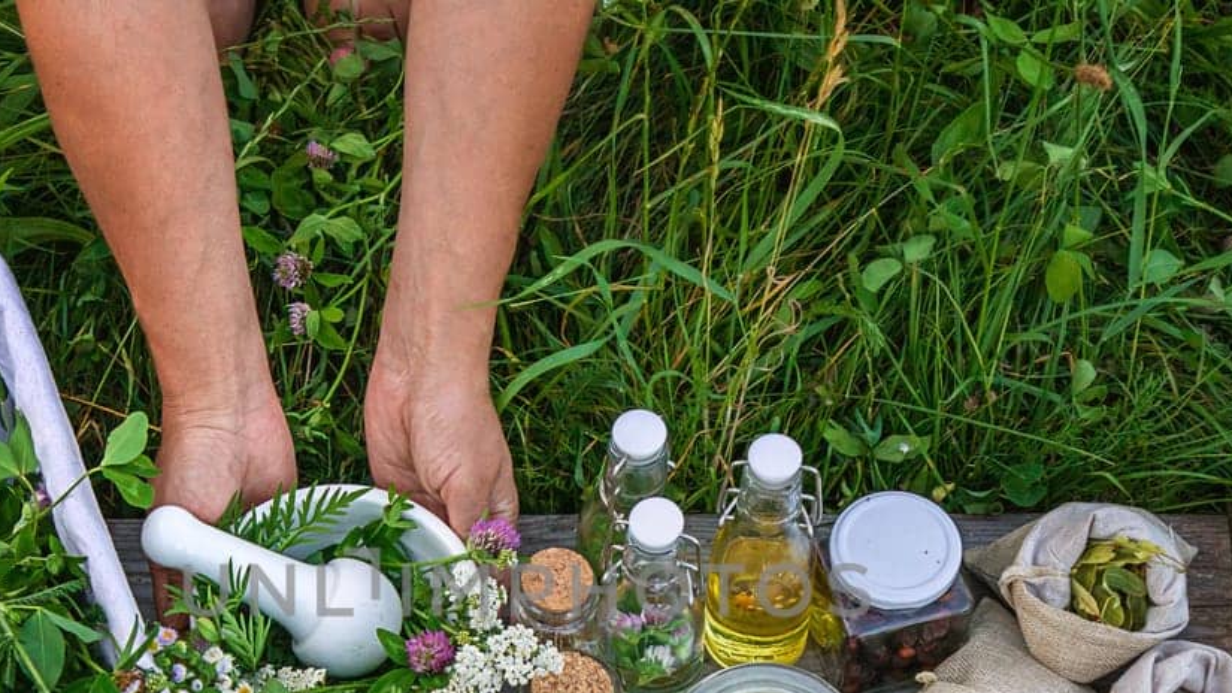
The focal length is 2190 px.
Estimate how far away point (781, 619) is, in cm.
112.3
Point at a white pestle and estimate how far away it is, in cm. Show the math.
Position in the image: (288, 592)
Edge pixels: (145, 521), (393, 632)
Span in the image = √((393 - 145)² + (632 - 521)²) = 272 px
Actual span ≈ 12.7 cm
Depth = focal length · actual span / span in the image = 2190 · 12.7 / 272 = 102.3 cm
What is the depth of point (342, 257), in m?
1.306
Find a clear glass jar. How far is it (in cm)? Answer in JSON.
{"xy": [653, 617], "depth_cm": 110.5}
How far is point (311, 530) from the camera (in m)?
1.064
